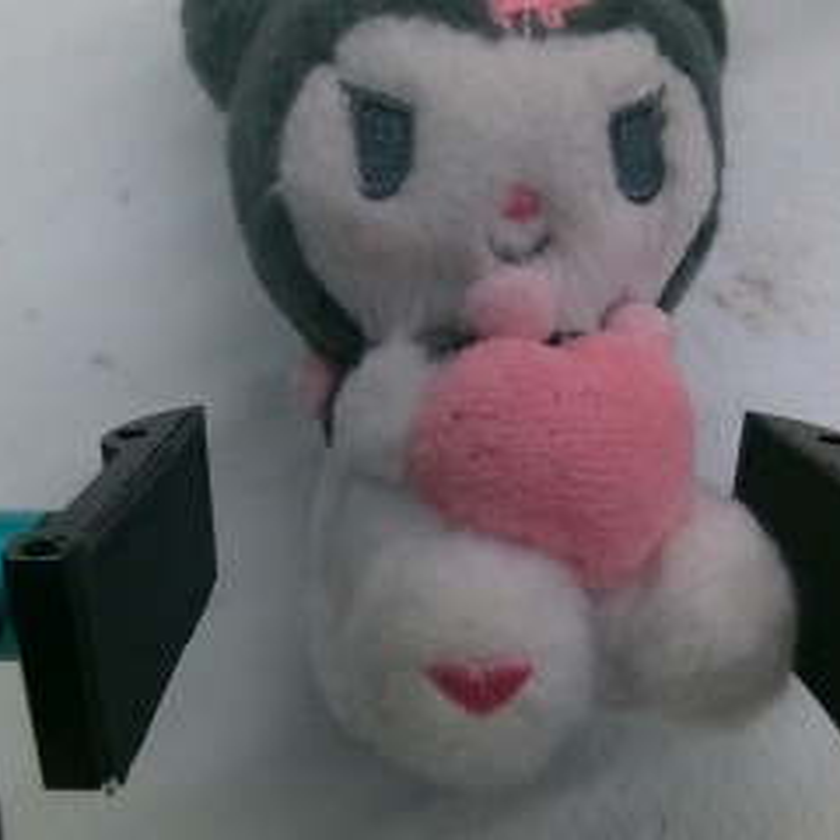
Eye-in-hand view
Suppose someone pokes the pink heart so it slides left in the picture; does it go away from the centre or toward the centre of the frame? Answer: toward the centre
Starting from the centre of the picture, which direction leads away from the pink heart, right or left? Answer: left
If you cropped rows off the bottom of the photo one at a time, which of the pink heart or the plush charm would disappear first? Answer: the pink heart
